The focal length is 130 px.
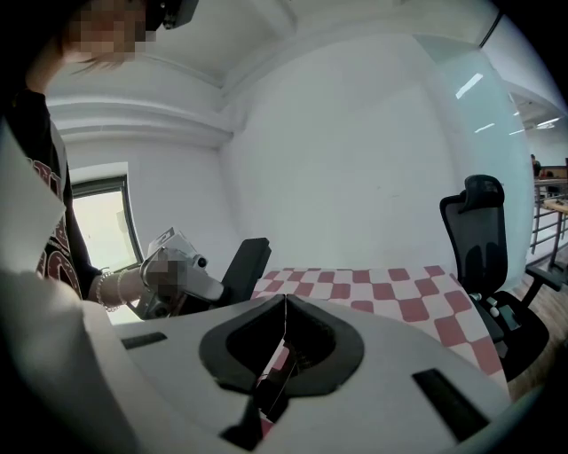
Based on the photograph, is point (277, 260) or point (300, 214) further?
point (277, 260)

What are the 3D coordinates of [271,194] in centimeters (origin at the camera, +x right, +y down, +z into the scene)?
(-13.3, -31.4, 125.6)

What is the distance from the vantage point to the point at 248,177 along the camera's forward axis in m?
1.35

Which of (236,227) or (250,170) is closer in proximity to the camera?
(250,170)

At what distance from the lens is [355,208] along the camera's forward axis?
913mm

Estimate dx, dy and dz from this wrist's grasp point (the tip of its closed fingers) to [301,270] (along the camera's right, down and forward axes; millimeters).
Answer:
(86, 154, 527)

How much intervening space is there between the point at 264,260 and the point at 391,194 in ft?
3.29

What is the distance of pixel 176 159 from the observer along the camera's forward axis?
3.529 feet

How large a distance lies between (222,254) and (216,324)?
1562 millimetres

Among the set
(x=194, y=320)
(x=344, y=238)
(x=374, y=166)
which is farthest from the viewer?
(x=344, y=238)

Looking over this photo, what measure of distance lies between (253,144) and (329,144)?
2.518 ft

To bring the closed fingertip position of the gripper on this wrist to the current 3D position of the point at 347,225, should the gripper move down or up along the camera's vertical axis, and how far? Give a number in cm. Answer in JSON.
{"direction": "up", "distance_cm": 6.7}

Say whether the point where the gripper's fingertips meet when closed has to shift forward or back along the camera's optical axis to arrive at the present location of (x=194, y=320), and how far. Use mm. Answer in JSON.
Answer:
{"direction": "back", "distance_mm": 50}

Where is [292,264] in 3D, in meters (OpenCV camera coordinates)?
(0.074, 0.374, 1.319)

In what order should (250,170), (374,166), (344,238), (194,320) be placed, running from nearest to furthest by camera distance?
(194,320)
(374,166)
(344,238)
(250,170)

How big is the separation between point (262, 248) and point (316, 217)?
97.6 cm

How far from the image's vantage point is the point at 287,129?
3.332ft

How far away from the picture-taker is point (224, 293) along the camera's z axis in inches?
4.80

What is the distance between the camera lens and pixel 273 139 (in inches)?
43.41

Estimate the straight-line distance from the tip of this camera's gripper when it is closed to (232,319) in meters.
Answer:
0.05

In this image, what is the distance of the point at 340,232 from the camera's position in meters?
1.01

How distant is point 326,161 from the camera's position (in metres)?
0.94

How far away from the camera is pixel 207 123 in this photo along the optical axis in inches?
40.36

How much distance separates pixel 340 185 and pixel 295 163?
41.8 centimetres

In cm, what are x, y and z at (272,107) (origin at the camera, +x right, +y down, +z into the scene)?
(-11.5, -113.2, 101.8)

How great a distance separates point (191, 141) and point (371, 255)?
80.90 inches

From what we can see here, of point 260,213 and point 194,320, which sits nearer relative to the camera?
point 194,320
